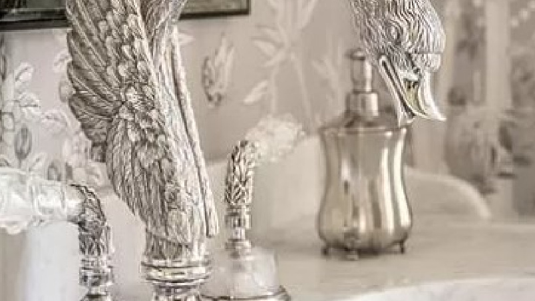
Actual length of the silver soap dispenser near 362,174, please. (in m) The length of the silver soap dispenser near 362,174 is about 0.16 m.
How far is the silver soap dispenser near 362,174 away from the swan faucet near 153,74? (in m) The Euclidean distance from the silver soap dispenser near 362,174 to the swan faucet near 153,74 measures 0.34 m.
